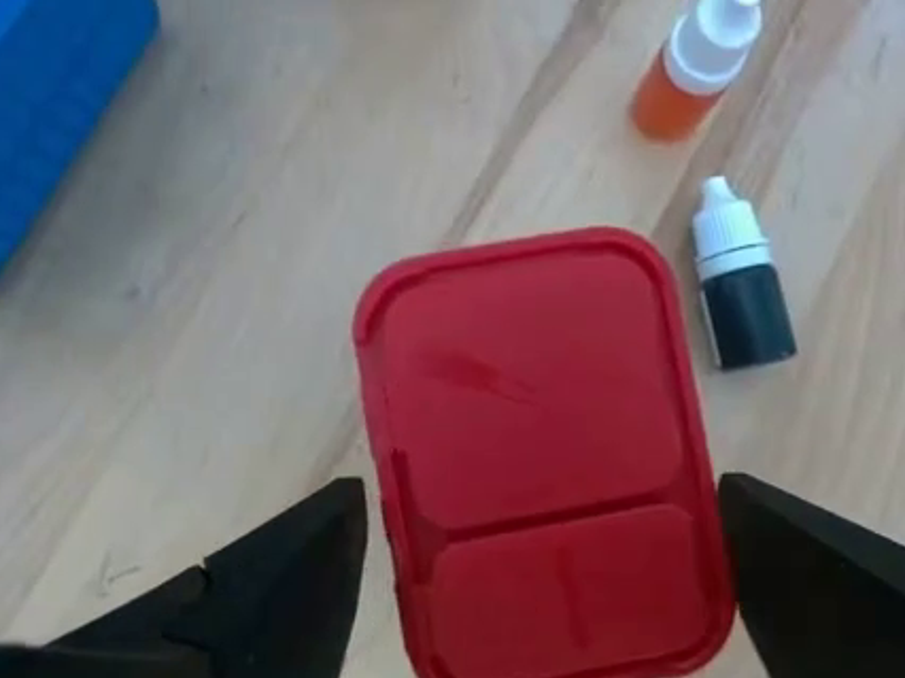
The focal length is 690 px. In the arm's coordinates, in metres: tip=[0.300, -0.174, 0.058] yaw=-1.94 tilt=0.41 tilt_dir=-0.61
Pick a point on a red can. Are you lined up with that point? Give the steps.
Red can: pixel (544, 468)
Spot straight below the gripper: (536, 498)
Offset right in the picture ≈ -0.001 m
Offset up in the picture ≈ 0.006 m
Picture right, in the arm's axes = (cos(yaw), sin(yaw)) = (cos(-1.94), sin(-1.94)) = (-0.361, -0.933)
Picture up, in the arm's axes = (-sin(yaw), cos(yaw)) = (0.933, -0.361)
Move = offset right × picture right + offset up × picture up = -0.001 × (-0.361, -0.933) + 0.006 × (0.933, -0.361) = (0.006, -0.001) m
New position = tip + move = (0.300, -0.174) + (0.006, -0.001) = (0.306, -0.175) m
Distance to move = √(0.006² + (-0.001)²) = 0.006 m
Lined up (within 0.02 m)? 0.006 < 0.02, so yes
